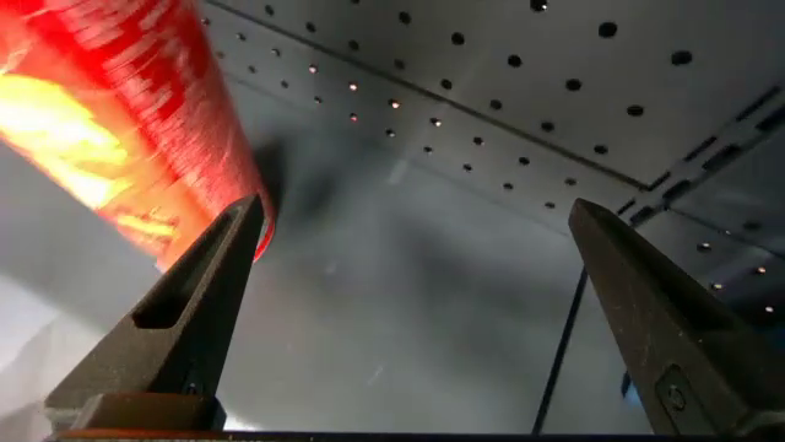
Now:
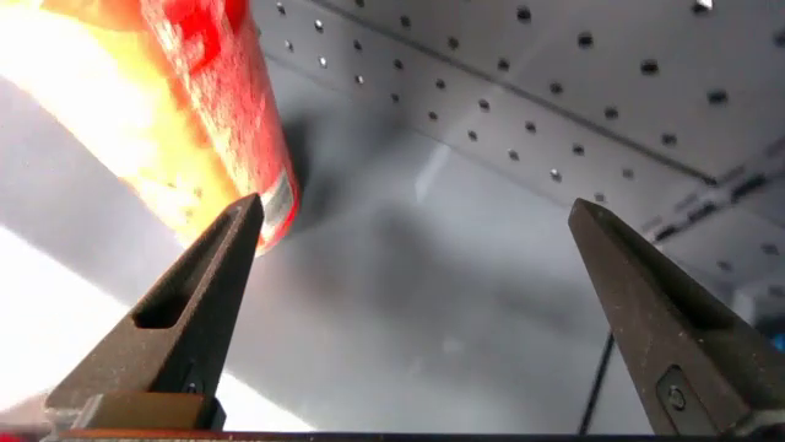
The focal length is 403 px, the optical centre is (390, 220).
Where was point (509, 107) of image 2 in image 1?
[457, 123]
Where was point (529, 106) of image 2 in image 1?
[474, 121]
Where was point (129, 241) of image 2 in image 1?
[99, 265]
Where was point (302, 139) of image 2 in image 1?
[267, 158]
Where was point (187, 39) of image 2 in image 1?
moved
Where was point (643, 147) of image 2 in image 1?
[580, 157]
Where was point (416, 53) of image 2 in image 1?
[368, 74]
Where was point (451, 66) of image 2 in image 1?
[402, 86]
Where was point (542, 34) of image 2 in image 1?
[477, 57]
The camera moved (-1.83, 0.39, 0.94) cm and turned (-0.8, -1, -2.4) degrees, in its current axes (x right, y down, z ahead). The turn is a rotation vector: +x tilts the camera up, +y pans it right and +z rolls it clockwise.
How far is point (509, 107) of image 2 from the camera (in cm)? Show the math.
Match in image 1: (457, 123)
Lens distortion: small
With the camera's turn undone = (457, 123) rotated by (0.8, 1, 2.4) degrees = (469, 120)
Parallax in x = 469 - 509 = -40 px
Pixels from centre = 469 - 390 = 79 px
Depth = (focal length * move right - pixels from centre * move ahead) / parallax = (403 * (-1.83) - 79 * 0.94) / (-40) = (-737.49 - 74.26) / (-40) = -811.75 / (-40) = 20.3 cm
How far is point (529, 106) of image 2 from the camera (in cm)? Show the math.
Match in image 1: (474, 121)
Lens distortion: small
With the camera's turn undone = (474, 121) rotated by (0.8, 1, 2.4) degrees = (486, 118)
Parallax in x = 486 - 529 = -43 px
Pixels from centre = 486 - 390 = 96 px
Depth = (focal length * move right - pixels from centre * move ahead) / parallax = (403 * (-1.83) - 96 * 0.94) / (-43) = (-737.49 - 90.24) / (-43) = -827.73 / (-43) = 19.2 cm
